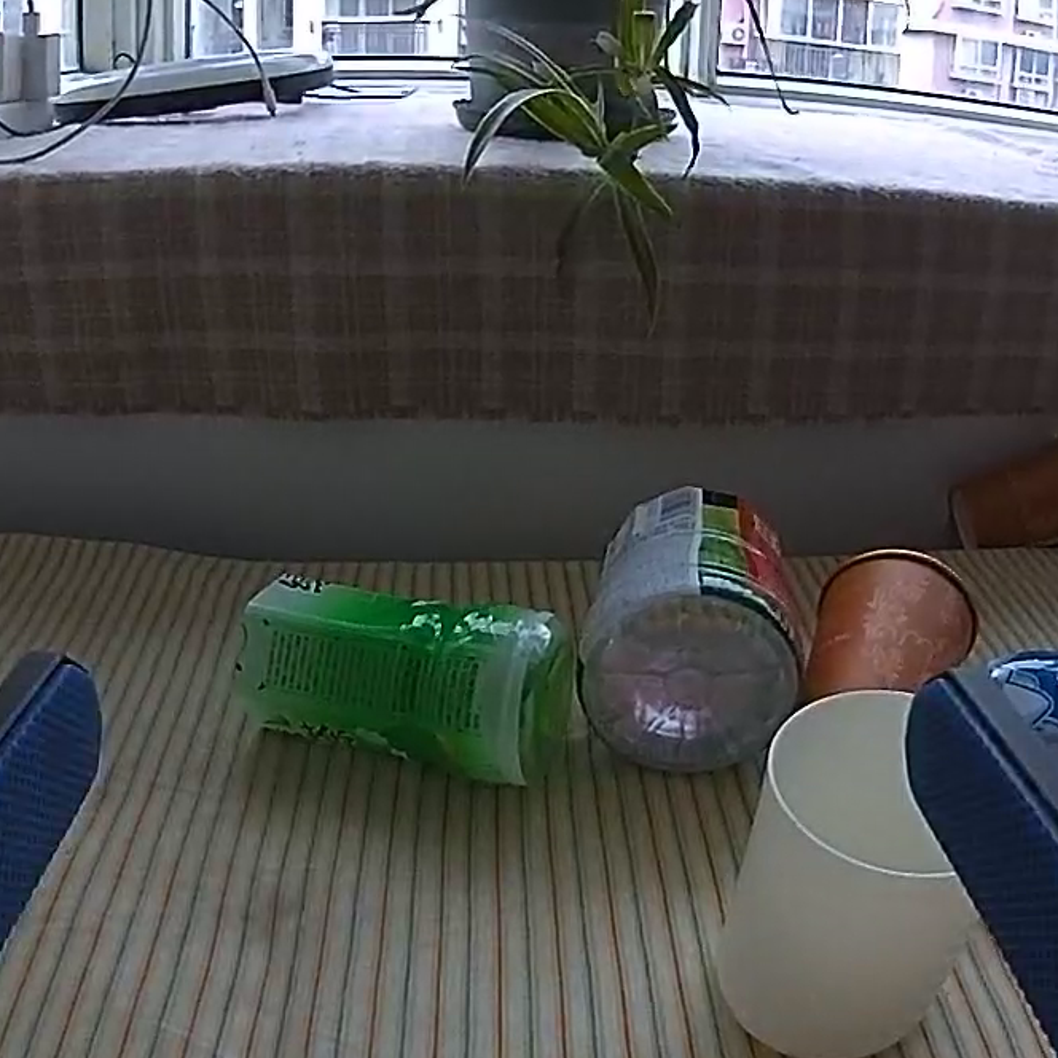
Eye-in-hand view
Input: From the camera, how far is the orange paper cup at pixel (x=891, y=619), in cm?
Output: 34.7 cm or so.
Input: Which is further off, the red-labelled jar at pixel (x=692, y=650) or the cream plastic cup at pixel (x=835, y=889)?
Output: The more distant is the red-labelled jar.
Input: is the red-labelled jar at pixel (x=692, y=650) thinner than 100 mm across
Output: yes
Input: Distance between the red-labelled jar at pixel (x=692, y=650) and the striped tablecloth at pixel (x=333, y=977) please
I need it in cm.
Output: The distance is about 16.4 cm.
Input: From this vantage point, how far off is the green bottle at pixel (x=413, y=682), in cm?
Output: The camera is 32.7 cm from the green bottle at pixel (x=413, y=682).
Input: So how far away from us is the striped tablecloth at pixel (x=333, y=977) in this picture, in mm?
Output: Its depth is about 259 mm.
